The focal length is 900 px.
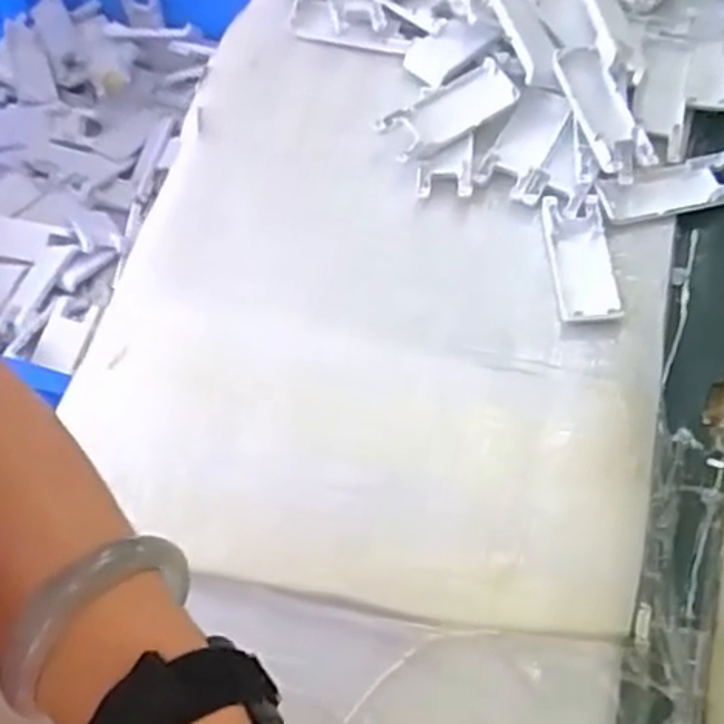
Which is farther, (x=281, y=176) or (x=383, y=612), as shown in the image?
(x=281, y=176)

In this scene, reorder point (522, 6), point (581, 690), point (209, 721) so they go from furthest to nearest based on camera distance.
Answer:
point (522, 6) > point (581, 690) > point (209, 721)

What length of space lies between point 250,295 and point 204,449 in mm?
119

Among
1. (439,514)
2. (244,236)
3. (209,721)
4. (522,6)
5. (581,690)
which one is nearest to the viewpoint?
(209,721)

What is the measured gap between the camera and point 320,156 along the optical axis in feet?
2.186

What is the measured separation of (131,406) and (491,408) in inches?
8.69

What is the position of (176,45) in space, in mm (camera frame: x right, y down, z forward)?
(-199, -341, 1014)

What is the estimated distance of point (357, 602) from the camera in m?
0.487

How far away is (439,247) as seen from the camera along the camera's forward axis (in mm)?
627

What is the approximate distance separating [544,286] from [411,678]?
0.896 feet

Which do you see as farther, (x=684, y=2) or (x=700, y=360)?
(x=684, y=2)

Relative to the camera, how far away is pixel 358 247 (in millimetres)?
632

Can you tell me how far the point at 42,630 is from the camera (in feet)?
0.976

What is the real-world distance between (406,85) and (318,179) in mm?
112

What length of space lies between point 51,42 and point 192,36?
15.6 centimetres

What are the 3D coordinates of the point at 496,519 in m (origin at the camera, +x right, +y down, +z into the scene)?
(0.078, 0.091, 0.509)

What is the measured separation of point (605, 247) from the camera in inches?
24.46

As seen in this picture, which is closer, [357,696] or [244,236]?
[357,696]

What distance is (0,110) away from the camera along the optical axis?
0.993 m

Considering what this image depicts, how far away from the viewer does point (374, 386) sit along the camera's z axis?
0.572 m

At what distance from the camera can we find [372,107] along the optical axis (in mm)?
683

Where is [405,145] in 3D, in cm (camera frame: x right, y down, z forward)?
(3.2, -15.5, 66.0)

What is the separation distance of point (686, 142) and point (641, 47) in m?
0.088
